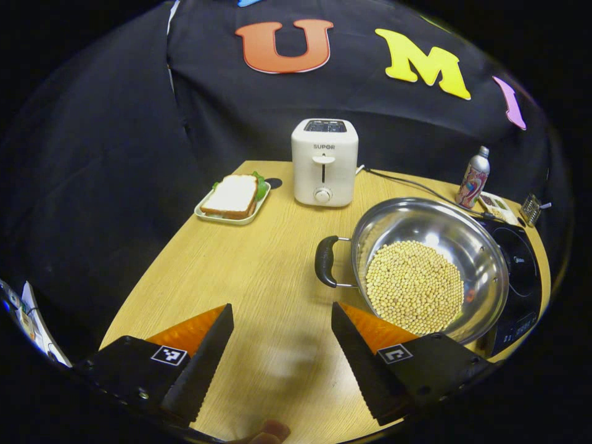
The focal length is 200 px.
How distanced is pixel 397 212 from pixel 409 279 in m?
0.122

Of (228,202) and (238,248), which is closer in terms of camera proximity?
(238,248)

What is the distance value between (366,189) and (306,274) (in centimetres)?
28.5

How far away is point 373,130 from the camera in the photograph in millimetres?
522

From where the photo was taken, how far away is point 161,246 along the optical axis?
0.567 meters

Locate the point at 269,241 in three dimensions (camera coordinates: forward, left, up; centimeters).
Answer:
(32.4, 4.3, -3.7)

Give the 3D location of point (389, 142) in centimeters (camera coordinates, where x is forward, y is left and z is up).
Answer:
(53.6, -30.3, 29.1)

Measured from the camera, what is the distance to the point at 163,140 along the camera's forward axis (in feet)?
1.540

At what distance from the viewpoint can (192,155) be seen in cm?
58.1

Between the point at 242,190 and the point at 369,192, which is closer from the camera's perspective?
the point at 242,190

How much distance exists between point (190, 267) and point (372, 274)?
28.3 cm

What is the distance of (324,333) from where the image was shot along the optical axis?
20.2 cm

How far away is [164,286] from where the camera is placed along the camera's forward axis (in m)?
0.244

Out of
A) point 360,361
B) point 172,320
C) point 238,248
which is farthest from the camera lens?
point 238,248

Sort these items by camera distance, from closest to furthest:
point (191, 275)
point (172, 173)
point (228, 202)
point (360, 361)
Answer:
point (360, 361), point (191, 275), point (228, 202), point (172, 173)

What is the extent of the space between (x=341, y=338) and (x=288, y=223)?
0.866 ft

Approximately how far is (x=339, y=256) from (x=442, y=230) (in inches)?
7.86

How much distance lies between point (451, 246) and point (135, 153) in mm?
805

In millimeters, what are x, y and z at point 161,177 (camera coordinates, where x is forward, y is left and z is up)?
(507, 423, 165)

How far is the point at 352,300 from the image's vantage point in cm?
23.7

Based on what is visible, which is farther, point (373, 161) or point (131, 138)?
point (373, 161)

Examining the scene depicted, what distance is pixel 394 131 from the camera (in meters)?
0.507

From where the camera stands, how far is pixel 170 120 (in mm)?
459
